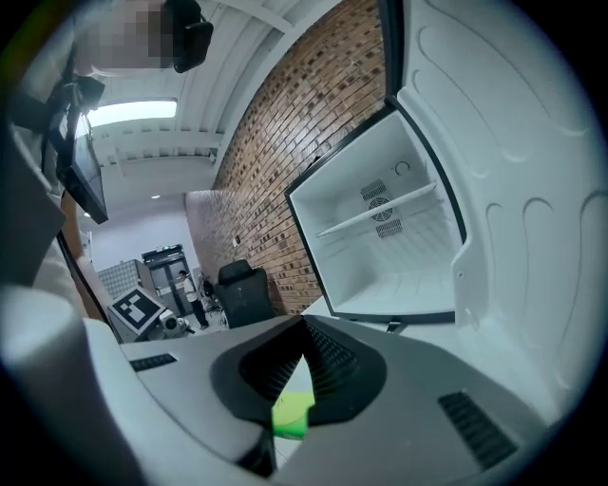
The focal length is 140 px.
> I'd like to know which is nearer the camera: pixel (393,195) or pixel (397,308).
pixel (397,308)
> Pixel (351,149) — depth? Spell it out.
twenty-eight centimetres
> Work out which of pixel (226,307) and pixel (177,268) is closer to the camera.
pixel (226,307)
> What's the depth to pixel (307,171)? Spell it out.
thirty-six centimetres
> Depth reading at pixel (177,301)? Spell it out.
four hundred six centimetres
> How far is pixel (351,149) away from pixel (226,307)? Spell it out.
one hundred thirty-seven centimetres
